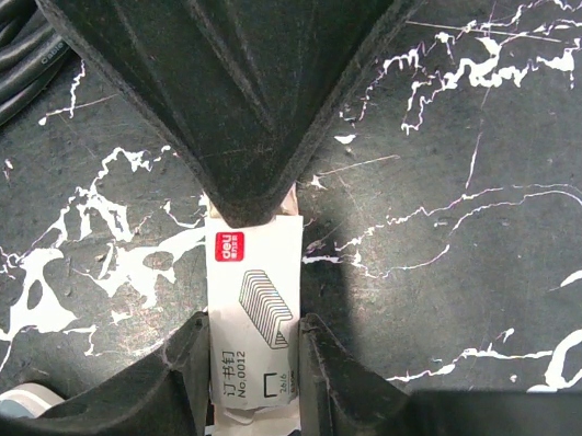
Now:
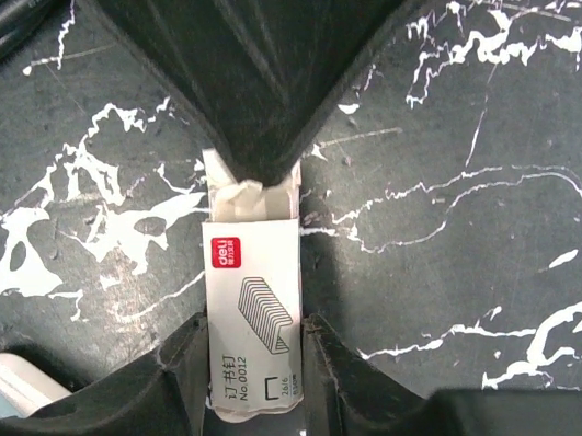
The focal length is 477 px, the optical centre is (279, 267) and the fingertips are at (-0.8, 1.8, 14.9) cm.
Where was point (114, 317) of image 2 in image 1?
[126, 350]
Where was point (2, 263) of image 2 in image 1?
[20, 302]
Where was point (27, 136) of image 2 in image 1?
[43, 181]
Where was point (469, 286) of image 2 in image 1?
[479, 308]
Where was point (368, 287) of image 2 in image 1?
[375, 313]
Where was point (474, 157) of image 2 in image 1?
[473, 179]
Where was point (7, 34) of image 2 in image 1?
[23, 89]
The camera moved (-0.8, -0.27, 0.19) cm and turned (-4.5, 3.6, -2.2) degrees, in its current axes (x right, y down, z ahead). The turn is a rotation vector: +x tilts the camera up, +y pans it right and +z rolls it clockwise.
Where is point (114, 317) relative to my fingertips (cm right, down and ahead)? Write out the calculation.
In image 1: (126, 350)
Lens distortion: small
Corrected for the turn = (126, 350) rotated by (4.5, -3.6, 2.2) degrees = (92, 307)
Shift in x = 92 - 114 = -22 px
Pixels from centre = 92 - 279 = -187 px
Depth = (focal length · move right - pixels from centre · move ahead) / shift = (477 · (-0.8) - (-187) · 0.19) / (-22) = (-381.6 - (-35.53)) / (-22) = -346.07 / (-22) = 15.7 cm
Right of the camera = (x - centre x) · depth / focal length = (114 - 279) · 15.7 / 477 = -5.4 cm
Down from the camera = (y - centre y) · depth / focal length = (317 - 267) · 15.7 / 477 = 1.6 cm
Offset = (right, down, depth) - fingertips = (-5.4, 1.6, 15.7) - (-0.8, 1.8, 14.9) = (-4.6, -0.2, 0.8) cm
Is that point where the fingertips would close? maybe
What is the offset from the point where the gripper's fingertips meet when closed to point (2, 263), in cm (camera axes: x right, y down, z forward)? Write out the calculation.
In image 1: (20, 302)
Lens distortion: small
Corrected for the turn = (20, 302) rotated by (4.5, -3.6, 2.2) degrees = (-20, 254)
Shift in x = -20 - 2 = -22 px
Pixels from centre = -20 - 279 = -299 px
Depth = (focal length · move right - pixels from centre · move ahead) / shift = (477 · (-0.8) - (-299) · 0.19) / (-22) = (-381.6 - (-56.81)) / (-22) = -324.79 / (-22) = 14.8 cm
Right of the camera = (x - centre x) · depth / focal length = (2 - 279) · 14.8 / 477 = -8.6 cm
Down from the camera = (y - centre y) · depth / focal length = (263 - 267) · 14.8 / 477 = -0.1 cm
Offset = (right, down, depth) - fingertips = (-8.6, -0.1, 14.8) - (-0.8, 1.8, 14.9) = (-7.8, -1.9, -0.1) cm
Is that point where the fingertips would close? no
